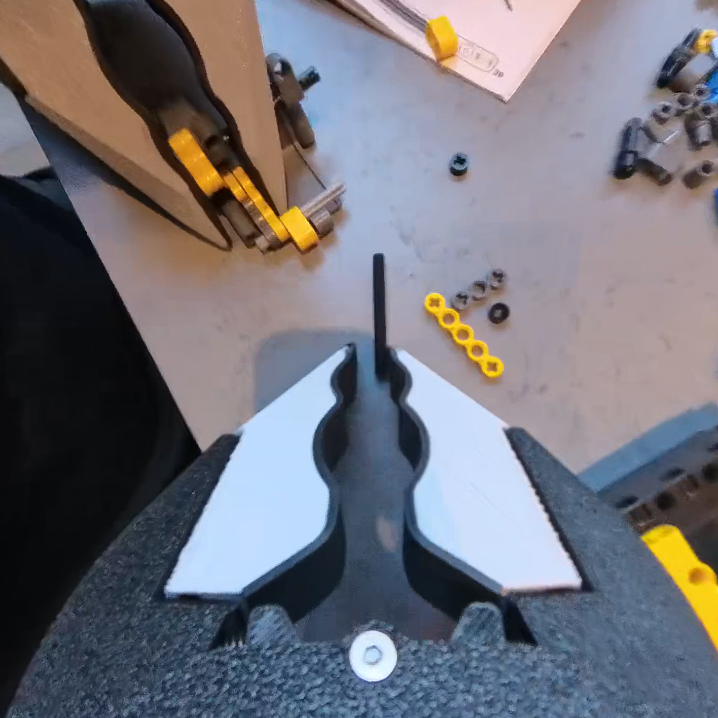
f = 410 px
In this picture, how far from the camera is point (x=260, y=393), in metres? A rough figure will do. Approx. 0.16 metres.
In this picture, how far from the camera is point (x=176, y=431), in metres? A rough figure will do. Approx. 0.18 metres.
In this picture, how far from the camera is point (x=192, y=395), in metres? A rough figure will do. Approx. 0.16 metres.
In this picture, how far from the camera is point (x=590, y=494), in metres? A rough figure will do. Approx. 0.08 metres.
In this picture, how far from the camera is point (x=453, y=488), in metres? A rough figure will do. Approx. 0.08 metres.
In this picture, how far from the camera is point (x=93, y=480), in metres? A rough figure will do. Approx. 0.15 metres.
